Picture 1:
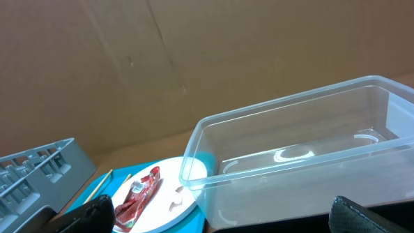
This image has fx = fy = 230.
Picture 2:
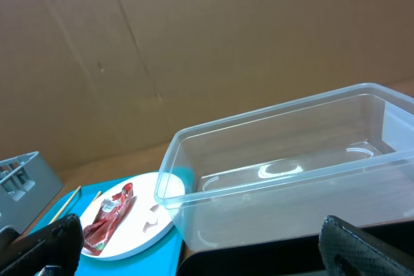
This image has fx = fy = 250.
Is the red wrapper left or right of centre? Left.
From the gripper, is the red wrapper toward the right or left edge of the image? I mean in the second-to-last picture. Left.
